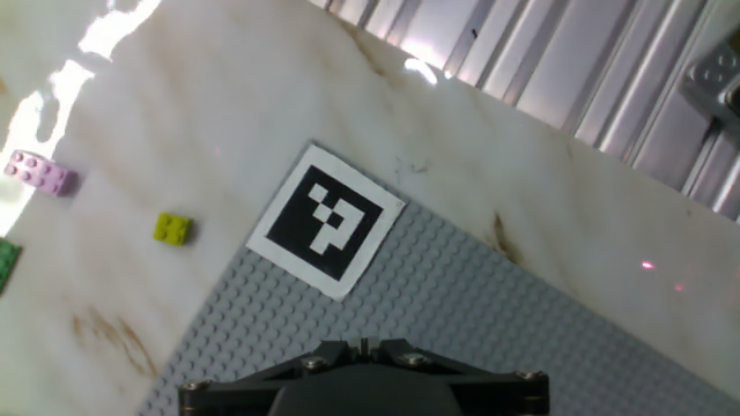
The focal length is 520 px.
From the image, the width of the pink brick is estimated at 0.6 inches.
